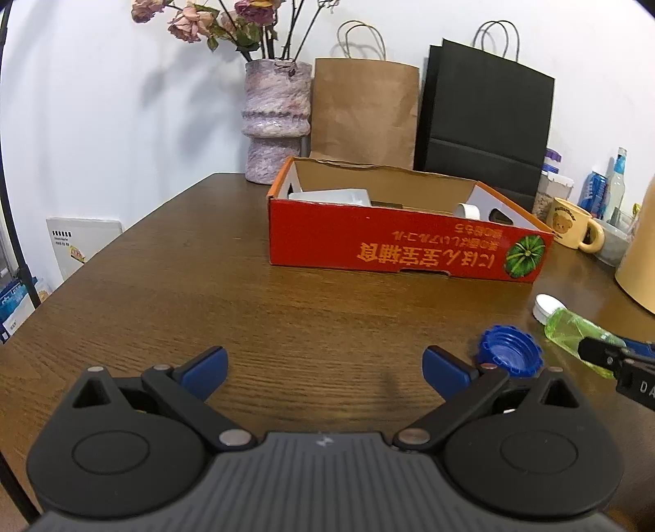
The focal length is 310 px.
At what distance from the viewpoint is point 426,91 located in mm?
509

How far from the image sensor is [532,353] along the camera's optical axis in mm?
193

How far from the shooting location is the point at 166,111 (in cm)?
59.7

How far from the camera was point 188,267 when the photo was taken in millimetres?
294

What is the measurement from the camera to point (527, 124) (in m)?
0.445

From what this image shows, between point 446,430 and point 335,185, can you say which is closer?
point 446,430

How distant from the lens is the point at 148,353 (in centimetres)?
18.9

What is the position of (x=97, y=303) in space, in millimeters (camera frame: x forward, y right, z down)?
(226, -213, 28)

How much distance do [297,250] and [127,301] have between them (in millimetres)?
172

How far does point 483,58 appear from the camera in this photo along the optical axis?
404mm

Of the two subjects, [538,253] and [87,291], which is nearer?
[87,291]

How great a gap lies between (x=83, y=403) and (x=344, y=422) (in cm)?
13.8

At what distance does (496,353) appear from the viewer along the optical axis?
198mm

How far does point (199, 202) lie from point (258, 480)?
19.25 inches

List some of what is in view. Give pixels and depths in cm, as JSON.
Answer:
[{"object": "wooden table", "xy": [196, 286], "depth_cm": 26.7}]

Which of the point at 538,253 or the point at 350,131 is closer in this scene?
the point at 538,253

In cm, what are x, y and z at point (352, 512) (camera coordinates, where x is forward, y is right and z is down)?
(3.9, 0.4, 3.9)

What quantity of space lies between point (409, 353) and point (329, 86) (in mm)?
525
